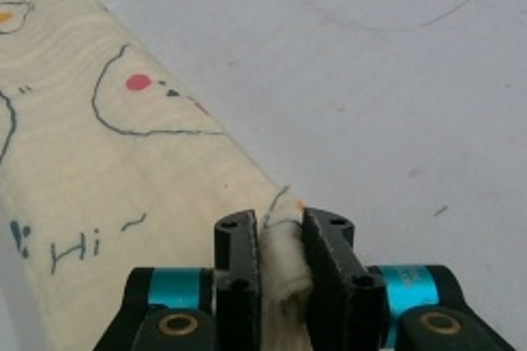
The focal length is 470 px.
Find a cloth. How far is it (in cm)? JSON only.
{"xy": [123, 170], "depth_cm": 13.7}
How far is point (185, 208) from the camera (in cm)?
11.9
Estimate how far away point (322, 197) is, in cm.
13.8
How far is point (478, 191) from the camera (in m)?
0.128
